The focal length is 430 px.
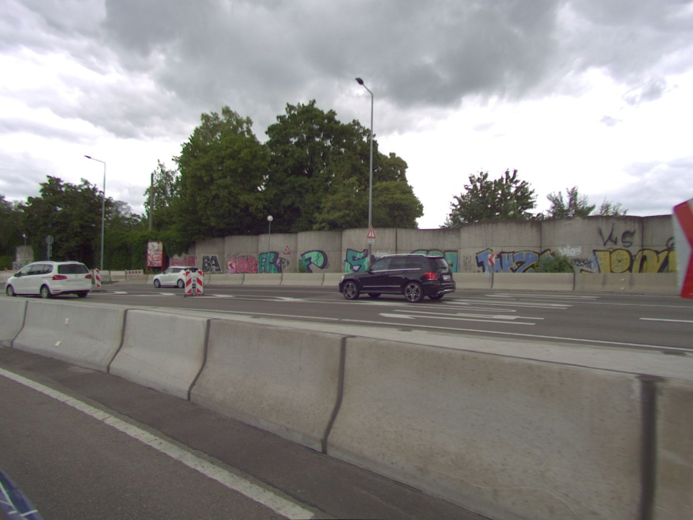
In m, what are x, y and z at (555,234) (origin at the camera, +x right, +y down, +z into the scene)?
(11.48, -1.39, 24.00)

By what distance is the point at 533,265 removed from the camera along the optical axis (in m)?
25.0

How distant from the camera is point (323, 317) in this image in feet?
37.7

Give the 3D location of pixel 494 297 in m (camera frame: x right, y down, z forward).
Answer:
(5.69, 1.39, 16.78)

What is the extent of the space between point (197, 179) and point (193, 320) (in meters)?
29.4

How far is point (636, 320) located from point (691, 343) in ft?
9.10

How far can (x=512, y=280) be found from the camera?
66.1 ft

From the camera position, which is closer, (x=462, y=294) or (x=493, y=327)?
(x=493, y=327)

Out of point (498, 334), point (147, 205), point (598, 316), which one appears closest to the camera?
point (498, 334)

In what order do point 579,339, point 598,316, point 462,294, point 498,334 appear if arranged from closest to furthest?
point 579,339, point 498,334, point 598,316, point 462,294

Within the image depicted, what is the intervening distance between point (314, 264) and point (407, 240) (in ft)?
24.7

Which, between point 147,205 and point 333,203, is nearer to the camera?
point 333,203

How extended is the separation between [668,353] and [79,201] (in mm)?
53449

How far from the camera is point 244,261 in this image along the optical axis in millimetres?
39190

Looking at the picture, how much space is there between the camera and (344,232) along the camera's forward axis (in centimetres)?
3212

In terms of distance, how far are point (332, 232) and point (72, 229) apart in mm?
31677

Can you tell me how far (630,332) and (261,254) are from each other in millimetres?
31743

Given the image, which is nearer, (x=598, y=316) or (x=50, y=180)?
(x=598, y=316)

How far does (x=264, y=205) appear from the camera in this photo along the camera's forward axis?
128 feet

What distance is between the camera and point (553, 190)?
2505cm

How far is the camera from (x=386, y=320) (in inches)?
417

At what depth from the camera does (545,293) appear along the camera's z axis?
57.9 ft

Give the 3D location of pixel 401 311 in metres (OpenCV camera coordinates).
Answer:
(1.56, 1.43, 12.27)
